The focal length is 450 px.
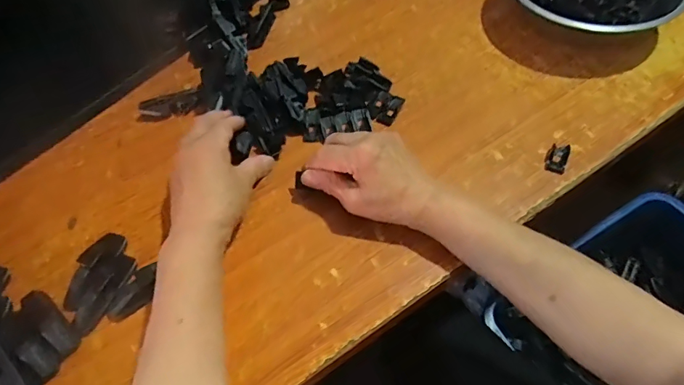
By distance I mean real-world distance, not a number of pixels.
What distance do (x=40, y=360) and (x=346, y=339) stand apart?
25.4 cm

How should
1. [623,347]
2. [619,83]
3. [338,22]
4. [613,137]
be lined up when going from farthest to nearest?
[338,22] → [619,83] → [613,137] → [623,347]

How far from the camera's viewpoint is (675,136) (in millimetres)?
1088

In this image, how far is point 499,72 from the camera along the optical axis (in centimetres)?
53.8

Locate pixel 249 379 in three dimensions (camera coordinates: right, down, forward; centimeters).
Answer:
(-7.4, 15.0, 36.1)

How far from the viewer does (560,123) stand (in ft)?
1.597

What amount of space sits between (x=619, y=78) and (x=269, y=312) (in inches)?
18.59

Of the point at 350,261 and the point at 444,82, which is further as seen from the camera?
the point at 444,82

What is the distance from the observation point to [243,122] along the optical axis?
1.584 ft

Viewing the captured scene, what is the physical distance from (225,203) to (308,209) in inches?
3.52

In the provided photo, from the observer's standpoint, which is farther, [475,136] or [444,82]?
[444,82]

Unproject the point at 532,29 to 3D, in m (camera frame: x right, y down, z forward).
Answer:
(0.237, -0.203, 0.559)

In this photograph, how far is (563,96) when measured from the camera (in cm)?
50.5

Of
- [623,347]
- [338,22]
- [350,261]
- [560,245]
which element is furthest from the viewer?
[338,22]

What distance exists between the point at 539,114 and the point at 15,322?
549 millimetres

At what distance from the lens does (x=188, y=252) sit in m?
0.349

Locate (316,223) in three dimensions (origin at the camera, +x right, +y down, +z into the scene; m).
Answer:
(-0.024, 0.030, 0.439)

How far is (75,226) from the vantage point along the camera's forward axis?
456 mm

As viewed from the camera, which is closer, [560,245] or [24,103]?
[560,245]

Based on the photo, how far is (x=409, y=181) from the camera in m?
0.395

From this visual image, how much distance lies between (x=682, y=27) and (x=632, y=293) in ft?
1.329

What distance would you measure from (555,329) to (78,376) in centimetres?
39.0

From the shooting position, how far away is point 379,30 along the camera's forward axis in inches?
23.29
